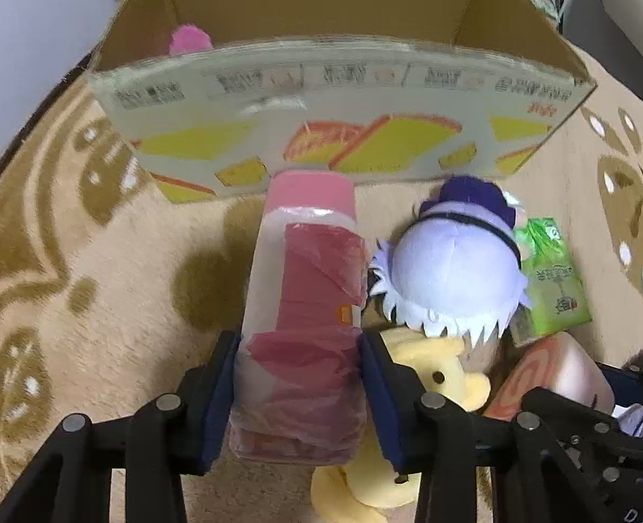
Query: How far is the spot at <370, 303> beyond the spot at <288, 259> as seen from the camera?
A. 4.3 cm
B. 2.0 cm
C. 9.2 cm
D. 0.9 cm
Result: A. 4.3 cm
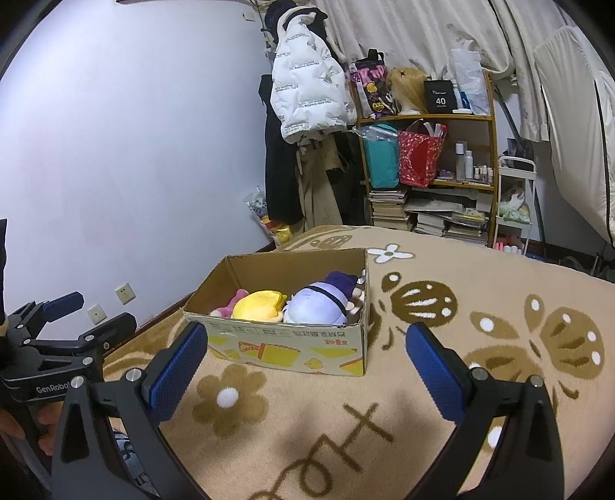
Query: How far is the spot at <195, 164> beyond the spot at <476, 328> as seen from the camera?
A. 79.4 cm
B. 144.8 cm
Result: A. 79.4 cm
